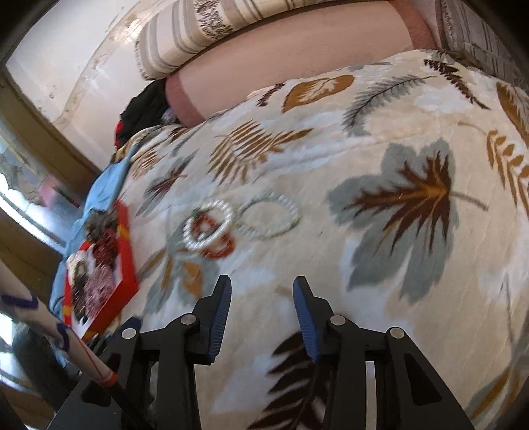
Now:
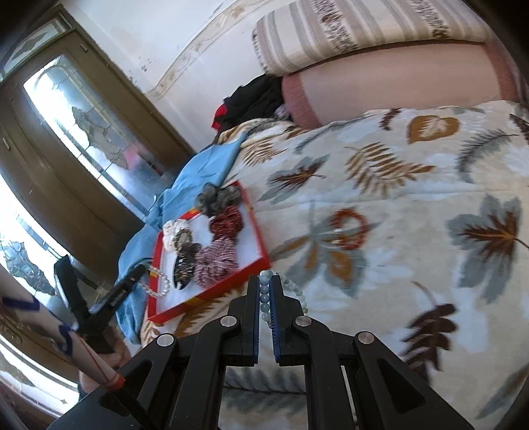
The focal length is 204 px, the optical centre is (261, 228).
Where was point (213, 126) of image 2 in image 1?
[115, 144]
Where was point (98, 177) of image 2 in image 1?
[19, 220]
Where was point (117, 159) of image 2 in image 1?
[34, 198]
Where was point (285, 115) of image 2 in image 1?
[172, 119]
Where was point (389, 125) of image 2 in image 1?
[267, 100]
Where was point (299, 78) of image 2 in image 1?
[179, 76]
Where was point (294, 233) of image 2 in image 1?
[155, 247]
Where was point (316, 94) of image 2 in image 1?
[196, 88]
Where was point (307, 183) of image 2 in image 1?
[172, 187]
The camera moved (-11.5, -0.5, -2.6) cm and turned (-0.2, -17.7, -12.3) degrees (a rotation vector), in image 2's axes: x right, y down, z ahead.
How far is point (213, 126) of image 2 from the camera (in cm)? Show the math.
Same point in image 1: (115, 144)
Lens distortion: too large to triangulate
Depth by eye ≈ 100.6 cm
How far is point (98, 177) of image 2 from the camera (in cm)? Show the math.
Same point in image 1: (19, 220)
Lens distortion: too large to triangulate
Depth by eye ≈ 83.3 cm
